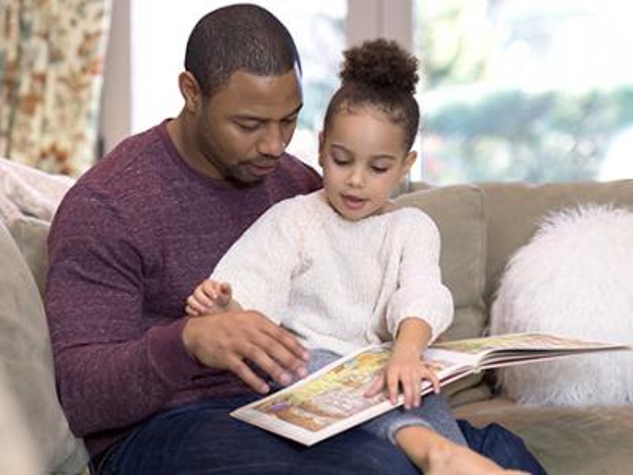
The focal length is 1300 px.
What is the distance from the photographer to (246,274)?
5.95 ft

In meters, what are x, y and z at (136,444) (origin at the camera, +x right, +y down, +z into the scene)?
(-0.24, 0.27, 1.72)

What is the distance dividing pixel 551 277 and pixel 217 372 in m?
0.73

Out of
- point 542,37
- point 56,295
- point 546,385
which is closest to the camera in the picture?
point 56,295

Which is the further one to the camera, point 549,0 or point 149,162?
point 549,0

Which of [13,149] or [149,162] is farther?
[13,149]

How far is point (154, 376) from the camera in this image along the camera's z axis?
1629 millimetres

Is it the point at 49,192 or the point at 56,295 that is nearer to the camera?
the point at 56,295

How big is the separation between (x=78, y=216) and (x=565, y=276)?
3.05ft

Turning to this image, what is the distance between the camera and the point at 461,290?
243 centimetres

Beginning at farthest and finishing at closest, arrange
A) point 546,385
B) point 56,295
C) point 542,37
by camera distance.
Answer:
point 542,37, point 546,385, point 56,295

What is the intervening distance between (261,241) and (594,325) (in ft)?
2.24

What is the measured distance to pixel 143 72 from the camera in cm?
460

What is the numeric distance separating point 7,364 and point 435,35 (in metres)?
3.05

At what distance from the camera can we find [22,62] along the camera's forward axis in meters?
4.45

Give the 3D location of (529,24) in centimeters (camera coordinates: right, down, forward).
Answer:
(72, -72, 441)

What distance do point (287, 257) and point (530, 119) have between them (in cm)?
270

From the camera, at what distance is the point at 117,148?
1.90m

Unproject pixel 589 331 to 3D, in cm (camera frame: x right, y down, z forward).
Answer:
(47, 16, 223)

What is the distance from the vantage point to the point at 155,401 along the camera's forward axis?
1669mm

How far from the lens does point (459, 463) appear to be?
63.2 inches

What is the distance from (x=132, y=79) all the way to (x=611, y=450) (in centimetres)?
293

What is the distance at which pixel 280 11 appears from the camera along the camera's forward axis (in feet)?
14.8
